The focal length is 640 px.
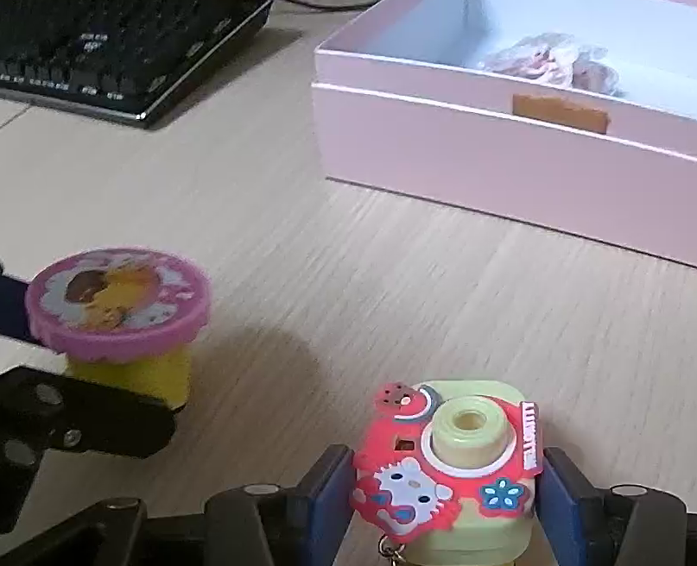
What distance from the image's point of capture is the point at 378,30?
12.04 inches

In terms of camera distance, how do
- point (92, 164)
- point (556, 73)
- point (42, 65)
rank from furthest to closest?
point (42, 65)
point (92, 164)
point (556, 73)

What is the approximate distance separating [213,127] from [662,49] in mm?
276

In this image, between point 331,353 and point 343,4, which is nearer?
point 331,353

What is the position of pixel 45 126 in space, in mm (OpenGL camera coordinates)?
(-207, 105, -392)

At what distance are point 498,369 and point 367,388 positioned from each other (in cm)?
4.6

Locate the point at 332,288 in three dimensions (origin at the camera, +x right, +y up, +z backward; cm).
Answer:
(-0.6, -0.2, -25.2)

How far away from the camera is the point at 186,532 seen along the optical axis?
0.088 m

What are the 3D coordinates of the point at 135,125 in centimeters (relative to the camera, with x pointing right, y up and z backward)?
(-13.1, 9.5, -36.7)

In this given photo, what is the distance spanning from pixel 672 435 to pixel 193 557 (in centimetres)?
16.2

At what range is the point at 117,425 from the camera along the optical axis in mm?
156

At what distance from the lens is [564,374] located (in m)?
0.210

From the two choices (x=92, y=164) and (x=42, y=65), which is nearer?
(x=92, y=164)

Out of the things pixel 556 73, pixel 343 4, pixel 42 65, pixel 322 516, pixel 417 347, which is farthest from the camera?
pixel 343 4

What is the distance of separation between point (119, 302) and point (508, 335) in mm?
133

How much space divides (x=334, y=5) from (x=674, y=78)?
10.63 inches

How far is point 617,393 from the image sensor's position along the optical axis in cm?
20.1

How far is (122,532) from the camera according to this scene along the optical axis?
7.9cm

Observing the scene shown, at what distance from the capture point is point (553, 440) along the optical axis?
0.192 metres

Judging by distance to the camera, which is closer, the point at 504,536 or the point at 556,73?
the point at 504,536

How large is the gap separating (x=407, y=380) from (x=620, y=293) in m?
0.092

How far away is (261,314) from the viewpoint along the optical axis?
0.810ft

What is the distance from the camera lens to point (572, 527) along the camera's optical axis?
0.321 ft
